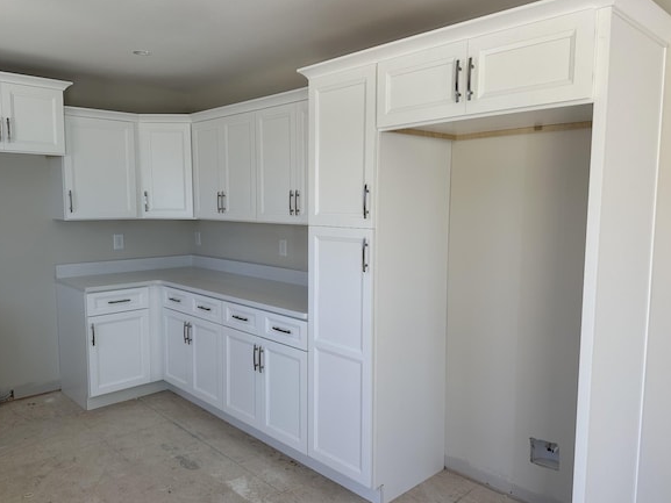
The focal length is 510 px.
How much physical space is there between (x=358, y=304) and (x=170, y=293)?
1.93m

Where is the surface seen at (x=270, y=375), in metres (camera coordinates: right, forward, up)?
(-0.39, 3.02, -0.74)

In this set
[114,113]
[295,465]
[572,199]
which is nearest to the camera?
[572,199]

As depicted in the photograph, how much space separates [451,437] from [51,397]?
303cm

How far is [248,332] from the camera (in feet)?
10.4

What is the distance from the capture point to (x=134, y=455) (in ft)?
10.1

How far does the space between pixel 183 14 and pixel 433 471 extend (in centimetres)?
280

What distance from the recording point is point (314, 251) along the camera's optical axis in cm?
269

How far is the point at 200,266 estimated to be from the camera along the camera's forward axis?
15.3 feet

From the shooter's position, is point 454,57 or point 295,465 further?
point 295,465

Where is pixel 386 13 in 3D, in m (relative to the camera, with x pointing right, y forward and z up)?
(0.26, 2.60, 1.21)

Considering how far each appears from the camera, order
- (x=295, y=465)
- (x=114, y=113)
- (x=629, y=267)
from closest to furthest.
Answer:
(x=629, y=267), (x=295, y=465), (x=114, y=113)

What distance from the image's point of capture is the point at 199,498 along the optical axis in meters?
2.64

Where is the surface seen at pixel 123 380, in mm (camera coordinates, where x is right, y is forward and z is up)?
(-1590, 3798, -969)

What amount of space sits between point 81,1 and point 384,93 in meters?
1.53

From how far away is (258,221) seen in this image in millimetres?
3441

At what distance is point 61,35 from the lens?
2.91 meters

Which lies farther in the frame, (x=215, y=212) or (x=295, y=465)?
(x=215, y=212)

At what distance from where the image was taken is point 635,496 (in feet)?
7.09

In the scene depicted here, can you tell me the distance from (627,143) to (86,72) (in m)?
3.58

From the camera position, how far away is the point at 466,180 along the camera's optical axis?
107 inches

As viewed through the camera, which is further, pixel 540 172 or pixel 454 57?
pixel 540 172

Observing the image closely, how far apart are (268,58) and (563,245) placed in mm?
2215
